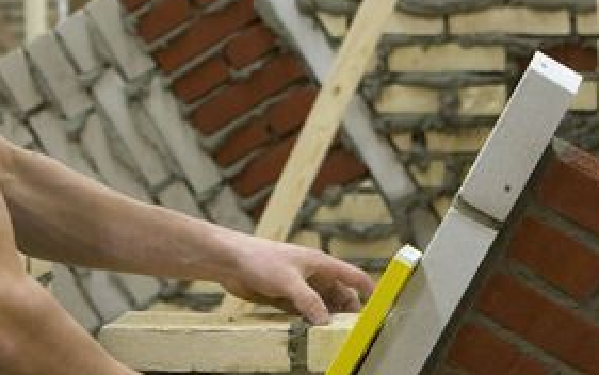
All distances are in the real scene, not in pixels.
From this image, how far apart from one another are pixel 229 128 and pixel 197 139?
0.09 metres

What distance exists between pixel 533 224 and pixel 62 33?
514 centimetres

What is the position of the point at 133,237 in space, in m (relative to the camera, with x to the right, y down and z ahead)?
(-0.21, 0.06, 5.03)

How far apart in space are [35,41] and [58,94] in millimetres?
153

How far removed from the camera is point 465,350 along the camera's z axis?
4736 millimetres

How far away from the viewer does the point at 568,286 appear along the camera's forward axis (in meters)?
4.69

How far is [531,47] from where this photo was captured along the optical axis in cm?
953

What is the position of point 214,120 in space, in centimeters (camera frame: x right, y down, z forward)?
(-21, -17, 980)

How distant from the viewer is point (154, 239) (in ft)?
16.5

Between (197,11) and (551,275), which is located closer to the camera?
(551,275)

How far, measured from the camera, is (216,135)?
9804mm

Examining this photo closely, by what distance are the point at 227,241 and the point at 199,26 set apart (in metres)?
4.81

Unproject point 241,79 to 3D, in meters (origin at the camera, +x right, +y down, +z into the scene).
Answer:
(-0.14, -0.27, 9.78)

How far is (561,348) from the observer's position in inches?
186

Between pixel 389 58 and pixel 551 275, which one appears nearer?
pixel 551 275

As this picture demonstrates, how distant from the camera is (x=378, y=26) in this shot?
23.0 feet

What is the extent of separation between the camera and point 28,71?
32.0 feet

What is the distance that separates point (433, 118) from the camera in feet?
31.8

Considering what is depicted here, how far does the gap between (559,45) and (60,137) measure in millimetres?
1263

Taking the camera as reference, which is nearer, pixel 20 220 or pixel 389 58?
pixel 20 220

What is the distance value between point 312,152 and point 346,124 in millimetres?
2727
